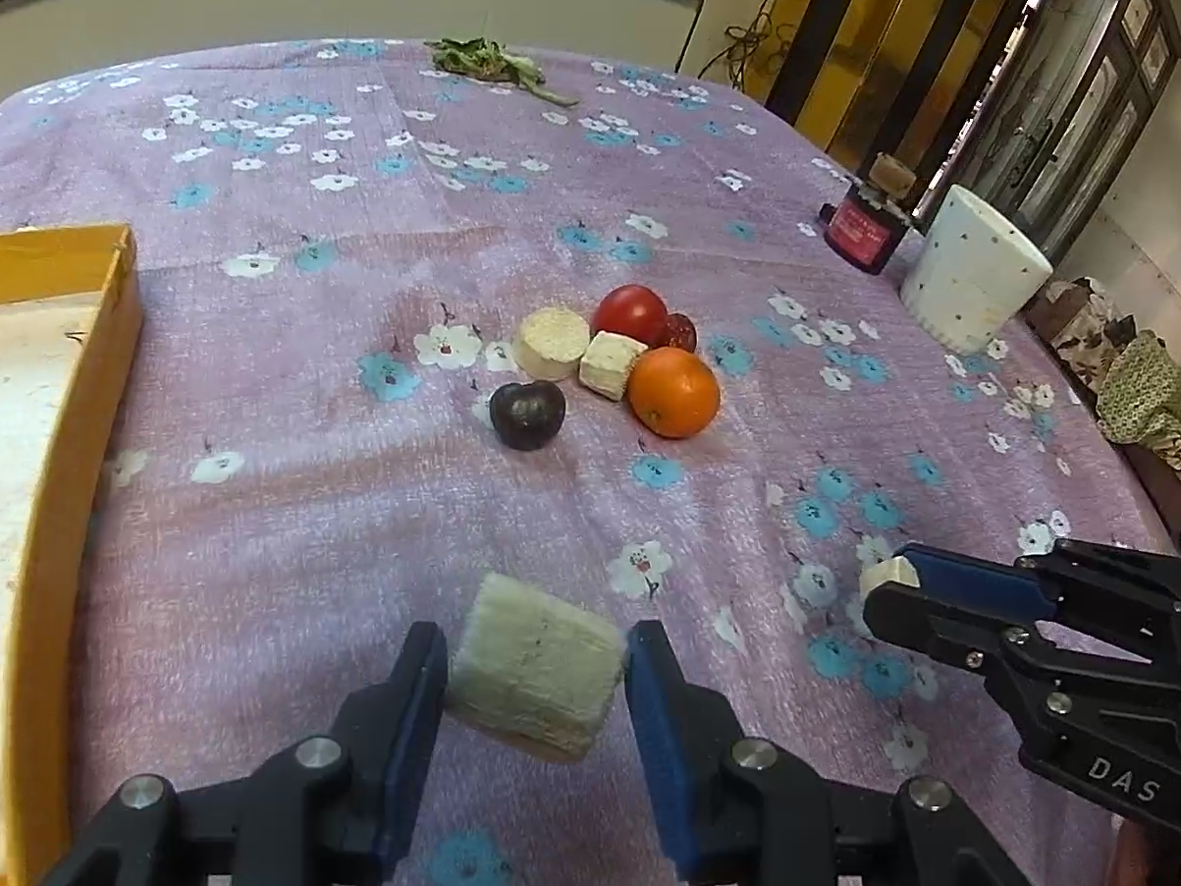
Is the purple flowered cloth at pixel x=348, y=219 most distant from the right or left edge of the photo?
Right.

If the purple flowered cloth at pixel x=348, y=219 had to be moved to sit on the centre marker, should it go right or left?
Right.

